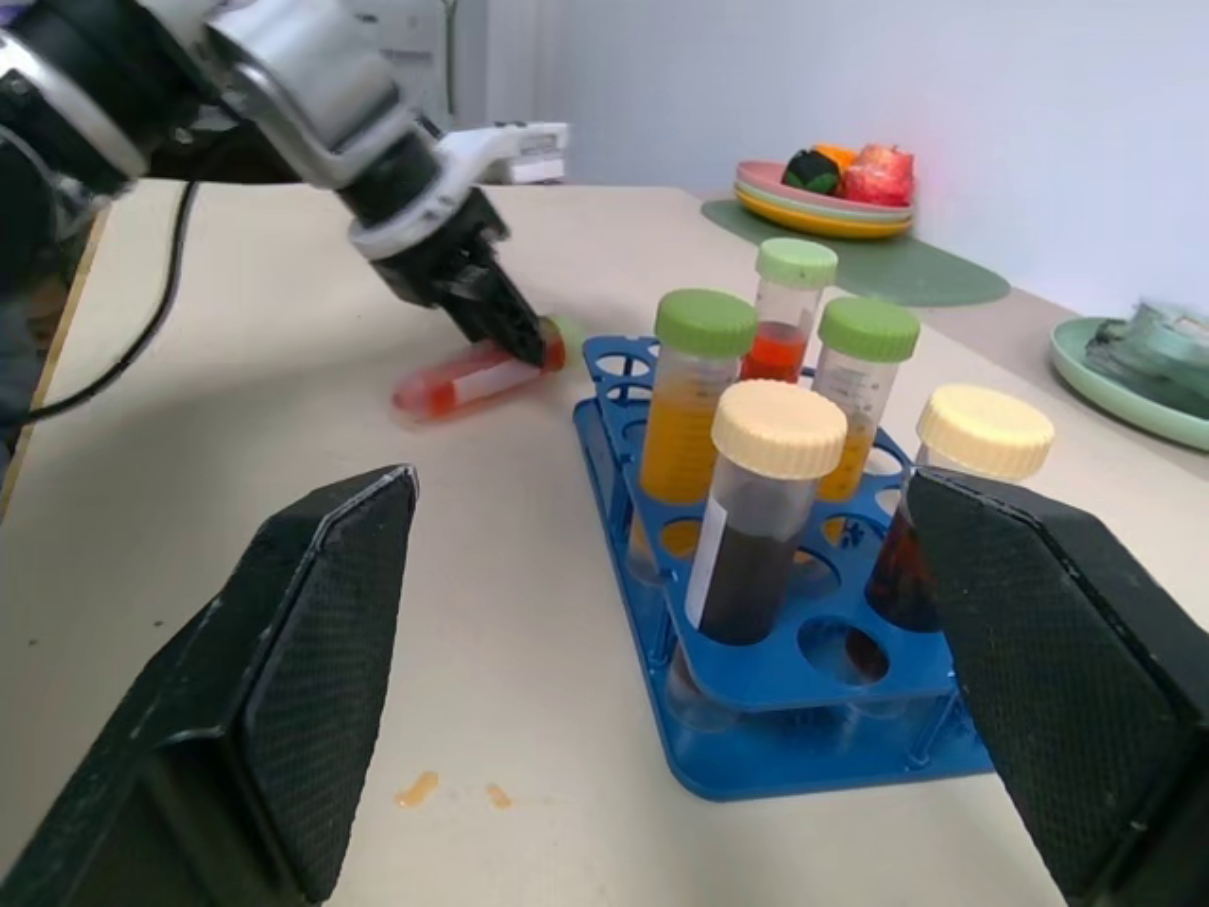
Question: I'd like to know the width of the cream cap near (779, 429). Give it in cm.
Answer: 3.2 cm

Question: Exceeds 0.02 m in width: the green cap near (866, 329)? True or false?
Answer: true

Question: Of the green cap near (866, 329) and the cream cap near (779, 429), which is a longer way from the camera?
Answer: the green cap

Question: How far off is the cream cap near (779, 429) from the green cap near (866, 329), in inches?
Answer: 3.7 in

